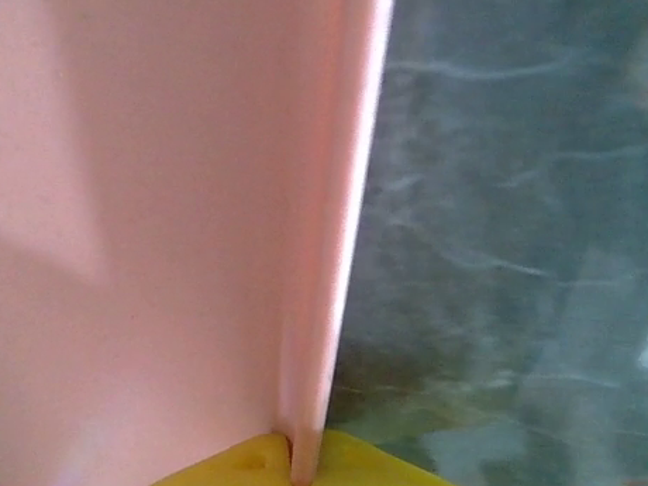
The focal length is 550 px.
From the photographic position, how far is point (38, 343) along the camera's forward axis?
3.78 inches

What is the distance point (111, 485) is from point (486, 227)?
0.366 ft

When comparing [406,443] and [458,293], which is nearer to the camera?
[458,293]

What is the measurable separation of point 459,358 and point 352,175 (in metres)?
0.030

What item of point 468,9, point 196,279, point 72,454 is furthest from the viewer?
point 72,454

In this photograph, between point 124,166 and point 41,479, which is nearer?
point 124,166

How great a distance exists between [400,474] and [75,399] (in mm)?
67

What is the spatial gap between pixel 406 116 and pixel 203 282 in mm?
36

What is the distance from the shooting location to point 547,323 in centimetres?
6.4

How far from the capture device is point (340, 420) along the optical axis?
87mm

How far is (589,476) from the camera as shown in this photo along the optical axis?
0.078 m

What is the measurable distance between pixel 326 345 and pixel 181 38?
0.038 meters

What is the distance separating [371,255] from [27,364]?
0.075 m

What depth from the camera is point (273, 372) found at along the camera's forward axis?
0.268ft

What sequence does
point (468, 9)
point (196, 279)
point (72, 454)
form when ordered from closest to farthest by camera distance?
point (468, 9) < point (196, 279) < point (72, 454)

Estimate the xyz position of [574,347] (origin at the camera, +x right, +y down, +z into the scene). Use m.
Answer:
(0.029, 0.012, 0.065)

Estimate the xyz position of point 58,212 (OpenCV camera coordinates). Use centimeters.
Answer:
(-3.6, -0.4, 7.4)

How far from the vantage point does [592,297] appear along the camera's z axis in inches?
2.35

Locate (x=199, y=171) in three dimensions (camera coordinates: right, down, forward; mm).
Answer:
(-14, -8, 64)

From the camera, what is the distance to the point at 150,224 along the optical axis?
7.1 cm

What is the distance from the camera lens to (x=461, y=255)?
0.201 feet

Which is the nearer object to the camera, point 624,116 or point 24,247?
point 624,116

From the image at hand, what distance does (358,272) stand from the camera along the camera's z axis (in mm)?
67
